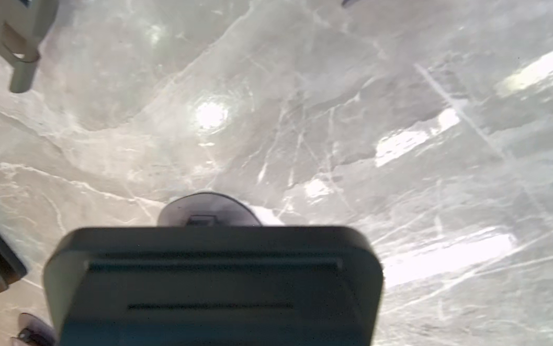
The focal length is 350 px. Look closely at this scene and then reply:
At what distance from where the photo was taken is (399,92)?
160mm

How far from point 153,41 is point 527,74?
158 millimetres

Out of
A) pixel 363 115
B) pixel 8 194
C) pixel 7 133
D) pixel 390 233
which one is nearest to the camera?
pixel 363 115

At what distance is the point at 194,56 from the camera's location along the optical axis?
0.175 meters

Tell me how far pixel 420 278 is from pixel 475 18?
4.48 inches

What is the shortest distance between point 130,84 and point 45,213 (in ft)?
0.498

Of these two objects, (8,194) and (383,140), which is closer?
(383,140)

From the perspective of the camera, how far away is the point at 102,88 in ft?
0.648

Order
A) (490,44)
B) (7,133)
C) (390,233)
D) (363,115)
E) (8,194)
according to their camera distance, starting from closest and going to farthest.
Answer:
1. (490,44)
2. (363,115)
3. (390,233)
4. (7,133)
5. (8,194)

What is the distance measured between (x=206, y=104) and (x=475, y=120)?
118 mm

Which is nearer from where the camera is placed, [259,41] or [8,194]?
[259,41]

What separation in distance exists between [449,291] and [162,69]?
182 mm

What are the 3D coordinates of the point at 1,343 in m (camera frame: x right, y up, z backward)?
(-0.372, -0.215, -0.409)

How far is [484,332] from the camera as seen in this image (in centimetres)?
19.8

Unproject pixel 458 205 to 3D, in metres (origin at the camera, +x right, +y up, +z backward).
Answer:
(0.079, -0.015, -0.173)

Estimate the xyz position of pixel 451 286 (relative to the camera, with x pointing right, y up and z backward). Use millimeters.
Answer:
(85, -54, -191)

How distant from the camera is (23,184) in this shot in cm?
25.5

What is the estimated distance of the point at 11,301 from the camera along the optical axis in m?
0.348

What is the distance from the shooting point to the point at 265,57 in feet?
0.547

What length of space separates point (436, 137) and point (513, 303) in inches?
3.48

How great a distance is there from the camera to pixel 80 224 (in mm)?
256

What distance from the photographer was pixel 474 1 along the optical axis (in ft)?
0.464

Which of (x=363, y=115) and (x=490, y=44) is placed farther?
(x=363, y=115)
